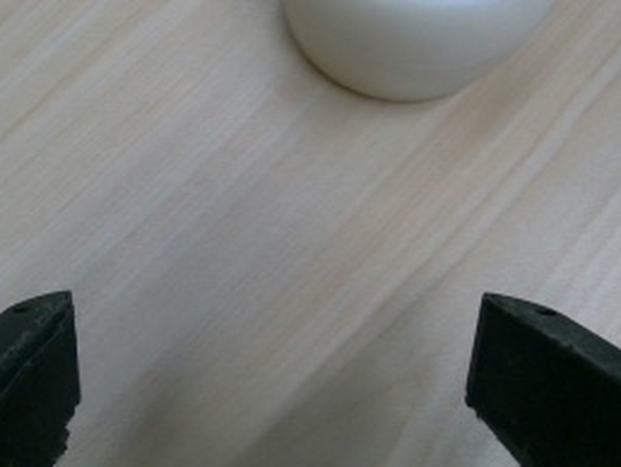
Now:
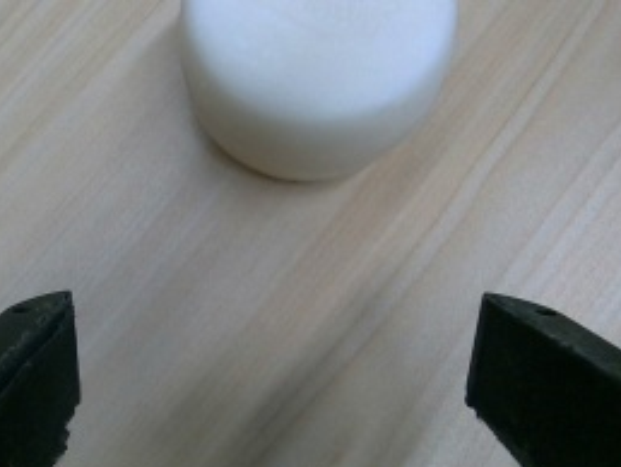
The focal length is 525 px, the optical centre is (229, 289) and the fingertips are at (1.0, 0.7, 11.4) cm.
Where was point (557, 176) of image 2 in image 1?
out of view
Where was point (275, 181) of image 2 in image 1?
[366, 100]
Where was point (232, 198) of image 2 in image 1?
[315, 118]
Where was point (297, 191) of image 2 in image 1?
[387, 112]
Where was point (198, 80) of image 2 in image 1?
out of view
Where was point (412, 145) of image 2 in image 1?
[522, 59]
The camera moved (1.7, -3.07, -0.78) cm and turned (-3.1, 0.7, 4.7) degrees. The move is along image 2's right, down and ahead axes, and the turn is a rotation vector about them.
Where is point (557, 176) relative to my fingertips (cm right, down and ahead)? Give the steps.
Same point in image 1: out of view, so can't triangulate
Depth ~ 14.2 cm
Right of the camera = (x - centre x) * depth / focal length = (557 - 229) * 14.2 / 525 = 8.9 cm
Down from the camera = (y - centre y) * depth / focal length = (176 - 289) * 14.2 / 525 = -3.1 cm
From the fingertips = (right, down, depth) - fingertips = (8.9, -3.1, 14.2) - (1.0, 0.7, 11.4) = (7.9, -3.8, 2.8) cm
Would closing now pinch that exact spot? no
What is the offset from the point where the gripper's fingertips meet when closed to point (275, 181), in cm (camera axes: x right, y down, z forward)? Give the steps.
Same point in image 1: (366, 100)
Lens distortion: small
Corrected for the turn = (366, 100) rotated by (3.1, -0.7, -4.7) degrees = (345, 57)
Parallax in y = 57 - 181 = -124 px
Pixels from centre = 57 - 289 = -232 px
Depth = (focal length * move down - pixels from centre * move ahead) / parallax = (525 * (-3.07) - (-232) * (-0.78)) / (-124) = (-1611.75 - 180.96) / (-124) = -1792.71 / (-124) = 14.5 cm
Right of the camera = (x - centre x) * depth / focal length = (275 - 229) * 14.5 / 525 = 1.3 cm
Down from the camera = (y - centre y) * depth / focal length = (181 - 289) * 14.5 / 525 = -3.0 cm
From the fingertips = (right, down, depth) - fingertips = (1.3, -3.0, 14.5) - (1.0, 0.7, 11.4) = (0.3, -3.7, 3.1) cm
Would closing now pinch that exact spot? no
